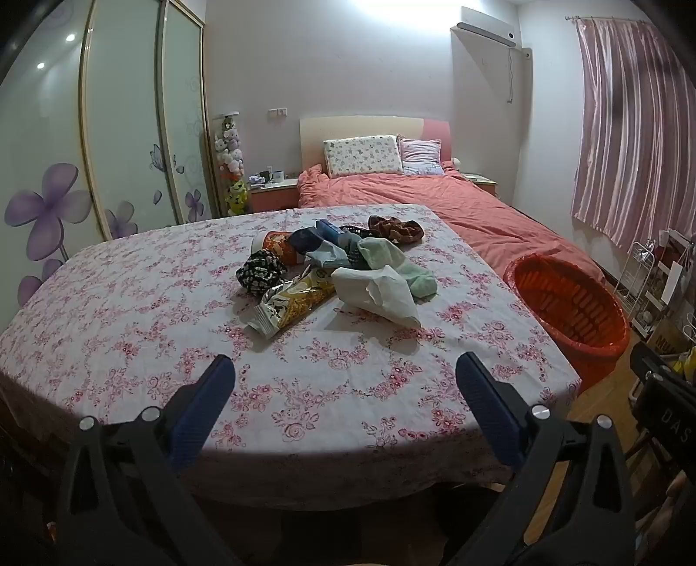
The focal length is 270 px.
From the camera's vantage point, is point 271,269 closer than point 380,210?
Yes

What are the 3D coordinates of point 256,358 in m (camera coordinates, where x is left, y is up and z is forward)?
(0.092, -0.076, 0.253)

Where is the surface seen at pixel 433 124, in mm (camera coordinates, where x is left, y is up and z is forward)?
(-844, 1559, 2187)

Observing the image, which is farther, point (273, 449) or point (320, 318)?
point (320, 318)

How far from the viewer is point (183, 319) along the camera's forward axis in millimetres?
300

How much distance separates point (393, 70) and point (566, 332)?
2.583m

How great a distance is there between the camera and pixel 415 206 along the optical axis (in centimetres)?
65.1

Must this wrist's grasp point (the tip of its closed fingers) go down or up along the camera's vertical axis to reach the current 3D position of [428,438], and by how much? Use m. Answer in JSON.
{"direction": "down", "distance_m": 0.089}

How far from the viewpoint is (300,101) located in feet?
6.511

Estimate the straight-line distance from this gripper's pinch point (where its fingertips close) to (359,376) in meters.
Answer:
0.119

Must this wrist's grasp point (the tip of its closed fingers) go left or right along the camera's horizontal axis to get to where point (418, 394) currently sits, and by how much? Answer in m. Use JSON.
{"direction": "right", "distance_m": 0.064}

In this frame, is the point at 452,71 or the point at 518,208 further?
the point at 518,208

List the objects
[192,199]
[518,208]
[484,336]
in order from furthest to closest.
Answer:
[518,208], [192,199], [484,336]

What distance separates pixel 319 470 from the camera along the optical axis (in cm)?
17.8

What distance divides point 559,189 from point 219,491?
3.257 metres

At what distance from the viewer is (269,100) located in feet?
6.316

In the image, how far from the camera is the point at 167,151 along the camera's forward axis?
130.5 cm

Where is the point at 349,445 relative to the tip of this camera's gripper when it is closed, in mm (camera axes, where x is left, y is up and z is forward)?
(-2, -89, 49)

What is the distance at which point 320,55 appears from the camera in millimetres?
1757

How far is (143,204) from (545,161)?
3.620 meters

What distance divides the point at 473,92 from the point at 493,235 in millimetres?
2120

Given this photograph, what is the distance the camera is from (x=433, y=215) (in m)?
0.596

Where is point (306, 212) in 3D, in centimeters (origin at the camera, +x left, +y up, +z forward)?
(9.8, 17.0, 61.6)

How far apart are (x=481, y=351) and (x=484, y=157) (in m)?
3.034

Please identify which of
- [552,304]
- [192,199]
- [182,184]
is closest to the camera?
[552,304]

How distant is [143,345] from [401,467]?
1.046ft

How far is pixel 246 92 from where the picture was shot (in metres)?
1.843
